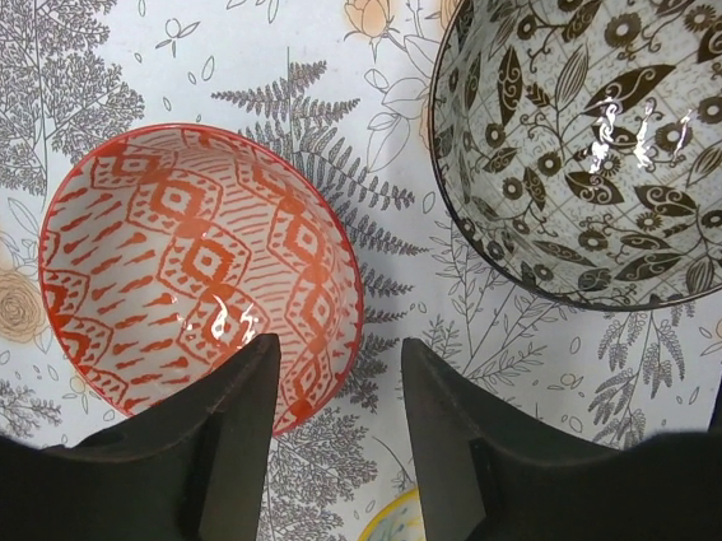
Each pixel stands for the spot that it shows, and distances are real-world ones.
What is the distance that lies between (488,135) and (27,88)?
19.6 cm

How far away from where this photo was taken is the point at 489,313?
21.9cm

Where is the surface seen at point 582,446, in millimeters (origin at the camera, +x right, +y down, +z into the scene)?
(33, 26, 74)

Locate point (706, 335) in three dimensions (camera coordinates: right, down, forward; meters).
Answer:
(0.145, 0.027, 0.211)

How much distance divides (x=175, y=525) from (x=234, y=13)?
19.3cm

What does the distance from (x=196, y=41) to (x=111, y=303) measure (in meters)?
0.112

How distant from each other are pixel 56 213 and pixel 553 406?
0.217 m

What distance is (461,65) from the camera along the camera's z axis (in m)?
0.154

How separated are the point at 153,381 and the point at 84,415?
90mm

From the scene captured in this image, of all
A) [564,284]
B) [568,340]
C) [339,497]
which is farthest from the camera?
[339,497]

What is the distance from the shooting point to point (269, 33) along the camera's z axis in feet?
0.649

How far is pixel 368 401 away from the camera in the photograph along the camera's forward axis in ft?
0.775

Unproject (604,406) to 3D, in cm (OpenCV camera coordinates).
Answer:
(10.9, 6.1, 22.4)

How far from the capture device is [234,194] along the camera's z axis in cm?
20.1

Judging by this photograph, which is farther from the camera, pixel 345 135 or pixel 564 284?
pixel 345 135

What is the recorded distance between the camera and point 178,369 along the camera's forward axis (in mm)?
208

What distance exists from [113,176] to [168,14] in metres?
0.075

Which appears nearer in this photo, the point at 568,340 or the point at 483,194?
the point at 483,194

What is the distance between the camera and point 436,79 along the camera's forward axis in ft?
0.468

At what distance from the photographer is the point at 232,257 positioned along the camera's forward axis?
215mm

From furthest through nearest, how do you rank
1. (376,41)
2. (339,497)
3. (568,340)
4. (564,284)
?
(339,497), (568,340), (376,41), (564,284)

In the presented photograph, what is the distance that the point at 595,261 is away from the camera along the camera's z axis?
0.172 meters

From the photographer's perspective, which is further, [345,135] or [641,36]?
[345,135]
